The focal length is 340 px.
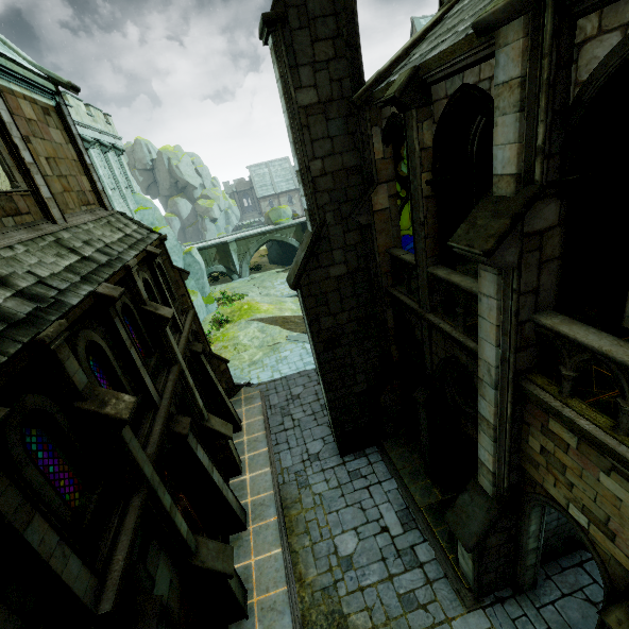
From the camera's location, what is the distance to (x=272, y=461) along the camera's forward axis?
14.2m

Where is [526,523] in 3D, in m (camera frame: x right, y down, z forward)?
(4.65, 4.59, 7.32)

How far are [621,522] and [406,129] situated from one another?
7.96 metres

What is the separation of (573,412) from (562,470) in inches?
54.1

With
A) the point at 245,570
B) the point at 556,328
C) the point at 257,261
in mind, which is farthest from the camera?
the point at 257,261

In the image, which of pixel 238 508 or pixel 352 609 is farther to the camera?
pixel 238 508

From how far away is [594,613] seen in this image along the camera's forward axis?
312 inches

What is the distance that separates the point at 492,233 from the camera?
488 centimetres

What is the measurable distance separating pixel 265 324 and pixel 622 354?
23.2 m

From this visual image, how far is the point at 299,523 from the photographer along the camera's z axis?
454 inches

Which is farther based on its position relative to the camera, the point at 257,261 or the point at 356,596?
the point at 257,261

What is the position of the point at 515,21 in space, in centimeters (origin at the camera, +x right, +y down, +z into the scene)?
(242, -352, 419)

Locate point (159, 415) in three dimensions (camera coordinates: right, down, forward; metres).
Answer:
(-4.06, 2.66, 8.85)

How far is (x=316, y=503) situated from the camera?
39.7 ft

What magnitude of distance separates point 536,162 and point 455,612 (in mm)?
10435

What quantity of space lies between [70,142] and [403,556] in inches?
683

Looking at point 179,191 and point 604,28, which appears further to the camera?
point 179,191

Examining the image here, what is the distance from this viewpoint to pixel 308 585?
972cm

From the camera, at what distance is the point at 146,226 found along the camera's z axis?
14.5 m

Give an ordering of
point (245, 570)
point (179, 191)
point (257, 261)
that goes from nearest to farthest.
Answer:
point (245, 570)
point (257, 261)
point (179, 191)

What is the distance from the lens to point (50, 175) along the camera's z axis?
998 cm

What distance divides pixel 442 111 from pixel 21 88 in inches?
454

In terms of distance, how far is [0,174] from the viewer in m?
8.12
